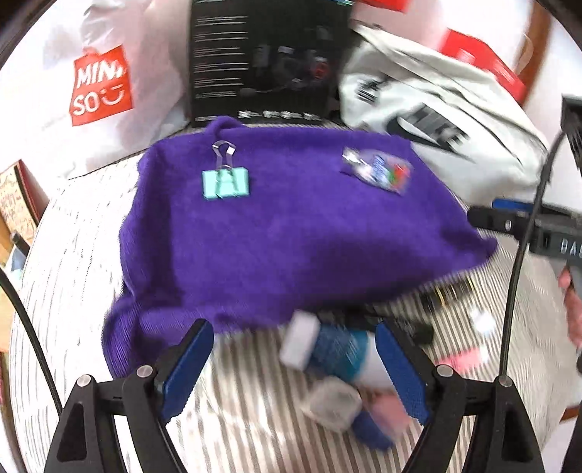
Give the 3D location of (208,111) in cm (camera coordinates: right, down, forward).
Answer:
(-11.8, -18.5, 29.6)

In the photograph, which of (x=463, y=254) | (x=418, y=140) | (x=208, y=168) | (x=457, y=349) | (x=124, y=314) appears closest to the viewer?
(x=124, y=314)

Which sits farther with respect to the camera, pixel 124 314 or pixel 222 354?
pixel 222 354

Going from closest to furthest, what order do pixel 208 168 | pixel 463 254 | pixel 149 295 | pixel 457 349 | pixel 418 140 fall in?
pixel 149 295 → pixel 457 349 → pixel 463 254 → pixel 208 168 → pixel 418 140

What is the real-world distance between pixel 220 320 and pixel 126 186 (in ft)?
0.706

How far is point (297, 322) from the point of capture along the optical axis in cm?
13.0

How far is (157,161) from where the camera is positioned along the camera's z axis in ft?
0.694

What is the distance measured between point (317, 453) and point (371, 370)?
69 mm

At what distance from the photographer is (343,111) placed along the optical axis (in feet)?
1.147

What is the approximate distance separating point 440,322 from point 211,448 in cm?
21.0

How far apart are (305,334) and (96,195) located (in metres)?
0.285

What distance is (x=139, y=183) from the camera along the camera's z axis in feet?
0.605

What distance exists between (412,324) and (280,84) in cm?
33.1

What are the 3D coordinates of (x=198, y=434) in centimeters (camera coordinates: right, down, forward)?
(-6.1, 12.4, 10.3)

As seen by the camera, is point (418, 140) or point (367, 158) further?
point (418, 140)

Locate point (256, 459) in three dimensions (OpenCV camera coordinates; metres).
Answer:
(-0.023, 0.138, 0.098)

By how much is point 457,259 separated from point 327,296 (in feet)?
0.421

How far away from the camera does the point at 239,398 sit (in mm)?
124

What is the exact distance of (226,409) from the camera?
0.387ft

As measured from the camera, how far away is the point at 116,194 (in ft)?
0.720

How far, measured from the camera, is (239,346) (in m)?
0.146

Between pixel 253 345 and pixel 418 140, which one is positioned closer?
pixel 253 345

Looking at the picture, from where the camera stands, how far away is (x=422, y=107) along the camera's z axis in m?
0.265
